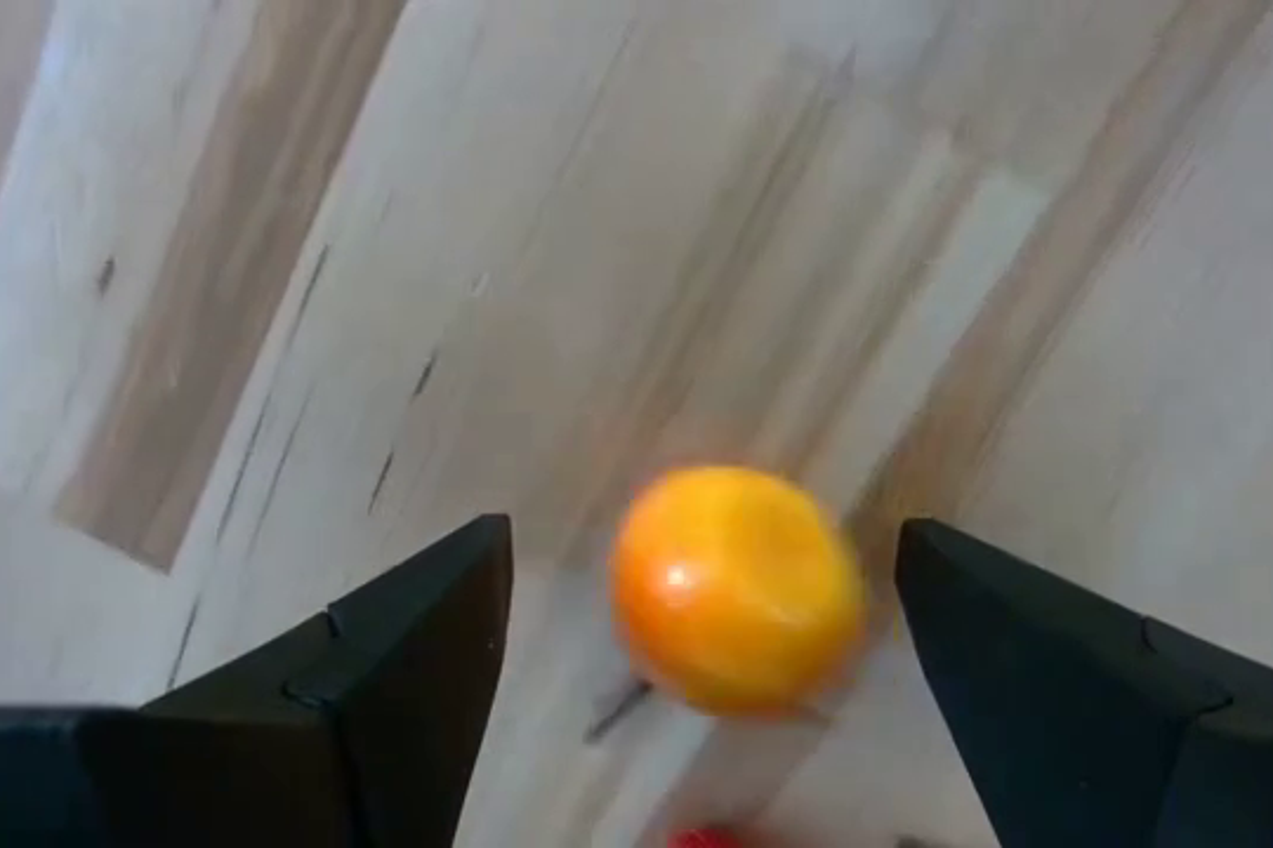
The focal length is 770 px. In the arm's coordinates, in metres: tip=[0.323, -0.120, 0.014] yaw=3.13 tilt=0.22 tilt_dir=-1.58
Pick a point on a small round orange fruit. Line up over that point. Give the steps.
Small round orange fruit: pixel (736, 587)
Going straight down, the gripper lands at: (705, 563)
Gap right in the image ≈ 0.002 m
Gap up in the image ≈ 0.002 m
Image right, in the arm's axes = (cos(yaw), sin(yaw)) = (cos(3.13), sin(3.13)) = (-1.000, 0.012)
Image up, in the arm's axes = (-sin(yaw), cos(yaw)) = (-0.012, -1.000)
Move = gap right × image right + gap up × image up = 0.002 × (-1.000, 0.012) + 0.002 × (-0.012, -1.000) = (-0.002, -0.002) m
Target = tip + move = (0.323, -0.120) + (-0.002, -0.002) = (0.321, -0.122) m
Distance to move = √((-0.002)² + (-0.002)²) = 0.003 m
Already lined up (within 0.02 m)? 0.003 < 0.02, so yes
